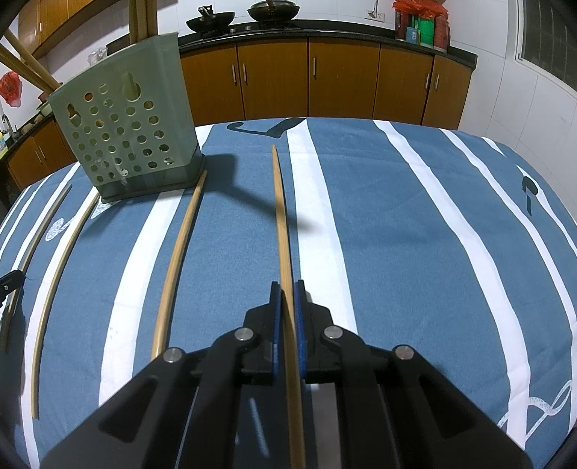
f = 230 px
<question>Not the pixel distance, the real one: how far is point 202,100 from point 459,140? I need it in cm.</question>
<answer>I get 131 cm.</answer>
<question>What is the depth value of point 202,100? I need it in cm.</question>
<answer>That's 112 cm.</answer>
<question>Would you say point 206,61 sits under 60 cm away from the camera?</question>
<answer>No.</answer>
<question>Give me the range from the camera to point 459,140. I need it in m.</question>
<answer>Looks like 0.29 m.</answer>
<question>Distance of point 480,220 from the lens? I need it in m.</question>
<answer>About 0.17 m from the camera.</answer>
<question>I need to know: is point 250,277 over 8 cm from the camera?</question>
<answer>Yes.</answer>
